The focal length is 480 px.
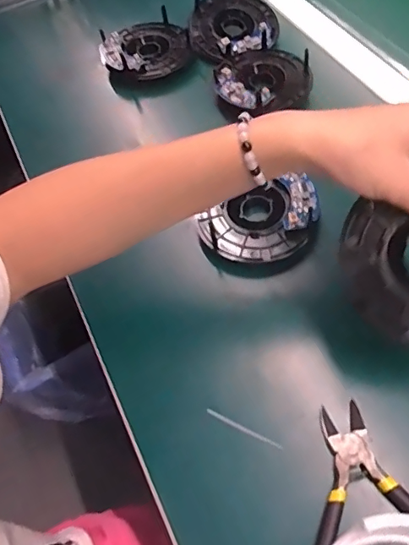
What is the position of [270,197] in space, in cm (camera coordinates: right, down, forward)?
(5.8, -6.7, 40.2)

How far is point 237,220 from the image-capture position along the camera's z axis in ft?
1.295

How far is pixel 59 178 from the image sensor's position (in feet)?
0.948

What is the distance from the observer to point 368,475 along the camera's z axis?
0.304 meters

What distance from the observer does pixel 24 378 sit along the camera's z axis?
86.6 centimetres

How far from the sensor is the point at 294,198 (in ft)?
1.260

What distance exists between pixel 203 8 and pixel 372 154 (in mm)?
377

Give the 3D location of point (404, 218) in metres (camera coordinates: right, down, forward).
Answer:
(0.120, -0.033, 0.275)

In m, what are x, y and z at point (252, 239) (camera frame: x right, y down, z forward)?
(0.040, -0.029, 0.384)

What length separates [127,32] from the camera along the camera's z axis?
538 millimetres

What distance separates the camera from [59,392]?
0.917m

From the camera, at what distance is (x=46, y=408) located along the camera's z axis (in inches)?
37.16

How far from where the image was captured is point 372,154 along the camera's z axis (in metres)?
0.244

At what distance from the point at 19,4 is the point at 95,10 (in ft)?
0.315
